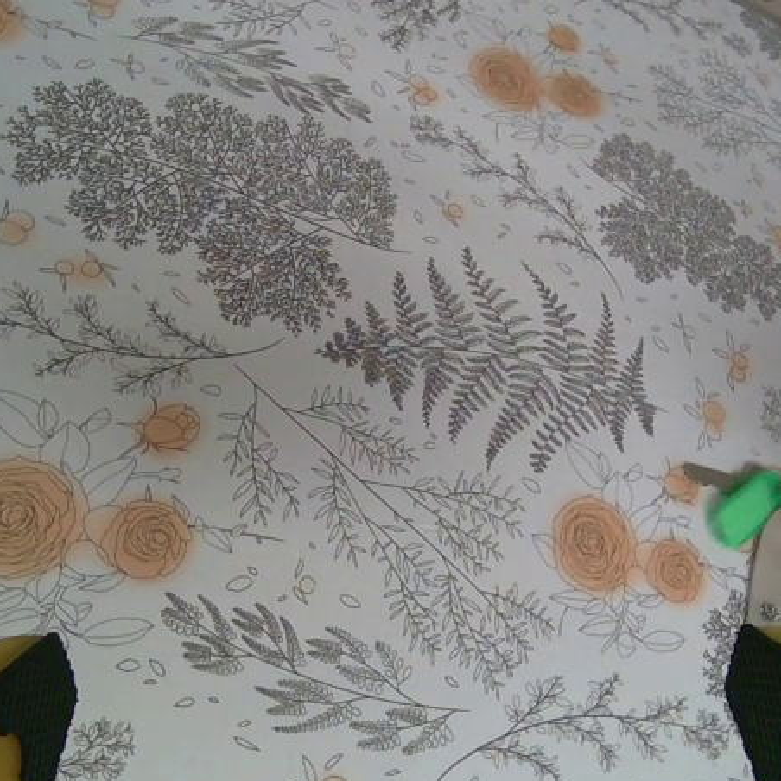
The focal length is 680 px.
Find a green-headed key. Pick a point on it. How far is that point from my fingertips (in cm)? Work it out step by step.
Where the fingertips would meet: pixel (398, 662), depth: about 9.4 cm
Green-headed key: pixel (743, 510), depth: about 30.4 cm
Ahead = object depth - fingertip depth = 30.4 - 9.4 = 21.0 cm
Right of the fingertips: about 16.1 cm
Down from the fingertips: about 0.9 cm
Total distance = sqrt(ahead^2 + right^2 + down^2) = sqrt(21.0^2 + 16.1^2 + 0.9^2) = 26.5 cm
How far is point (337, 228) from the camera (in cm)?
28.8
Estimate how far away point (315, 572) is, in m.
0.241
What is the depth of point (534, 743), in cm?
24.7
